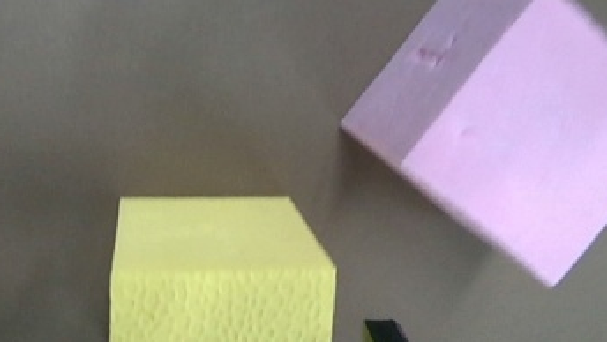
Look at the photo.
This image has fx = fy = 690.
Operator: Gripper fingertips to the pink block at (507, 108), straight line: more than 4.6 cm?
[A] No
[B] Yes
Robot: [B]
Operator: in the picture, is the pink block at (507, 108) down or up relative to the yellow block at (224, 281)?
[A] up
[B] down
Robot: [A]
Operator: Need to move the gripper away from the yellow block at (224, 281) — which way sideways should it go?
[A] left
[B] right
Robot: [A]
